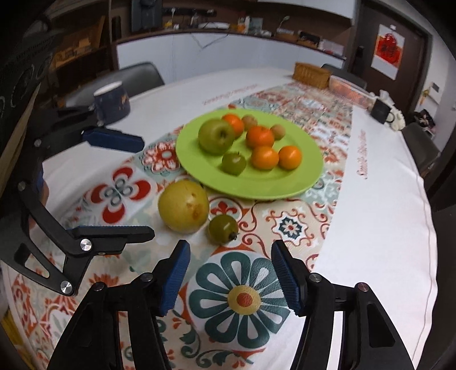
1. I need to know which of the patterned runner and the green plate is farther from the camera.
green plate
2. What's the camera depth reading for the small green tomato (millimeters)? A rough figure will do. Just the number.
152
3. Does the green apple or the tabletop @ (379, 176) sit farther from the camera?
tabletop
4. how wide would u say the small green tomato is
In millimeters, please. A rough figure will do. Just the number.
30
